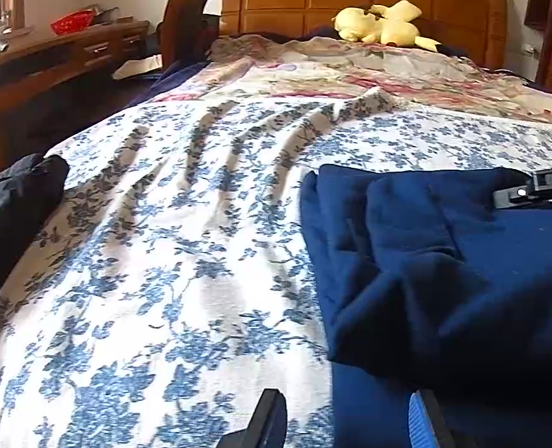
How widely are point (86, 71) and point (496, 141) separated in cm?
150.4

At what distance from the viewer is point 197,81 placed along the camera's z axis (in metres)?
1.061

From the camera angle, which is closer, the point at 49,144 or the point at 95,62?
the point at 49,144

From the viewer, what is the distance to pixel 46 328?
0.226 m

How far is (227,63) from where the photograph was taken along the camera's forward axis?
4.297 feet

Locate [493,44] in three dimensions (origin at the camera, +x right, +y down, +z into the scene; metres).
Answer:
(1.078, -1.032, 1.676)

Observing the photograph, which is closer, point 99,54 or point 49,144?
point 49,144

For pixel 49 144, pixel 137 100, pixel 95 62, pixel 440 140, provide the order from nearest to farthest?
pixel 440 140 → pixel 137 100 → pixel 49 144 → pixel 95 62

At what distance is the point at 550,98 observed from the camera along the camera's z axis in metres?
0.973

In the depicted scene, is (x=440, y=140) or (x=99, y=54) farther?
(x=99, y=54)

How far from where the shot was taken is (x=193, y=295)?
24.3 cm

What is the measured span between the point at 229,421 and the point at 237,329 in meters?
0.065

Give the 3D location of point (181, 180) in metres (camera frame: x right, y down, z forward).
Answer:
(-0.110, -0.053, 0.440)

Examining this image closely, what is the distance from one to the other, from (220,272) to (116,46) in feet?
5.760

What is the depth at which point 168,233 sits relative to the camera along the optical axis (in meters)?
0.341

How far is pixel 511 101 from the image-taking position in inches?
40.06

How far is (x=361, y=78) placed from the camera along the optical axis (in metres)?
1.143

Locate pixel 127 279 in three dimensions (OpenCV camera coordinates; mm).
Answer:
(-114, 37, 277)

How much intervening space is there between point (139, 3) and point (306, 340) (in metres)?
2.254

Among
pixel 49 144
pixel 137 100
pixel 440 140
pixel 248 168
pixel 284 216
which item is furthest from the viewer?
pixel 49 144

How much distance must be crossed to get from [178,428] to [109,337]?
8.8 cm

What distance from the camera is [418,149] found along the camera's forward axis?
1.805 feet

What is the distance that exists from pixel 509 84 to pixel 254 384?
5.327 ft
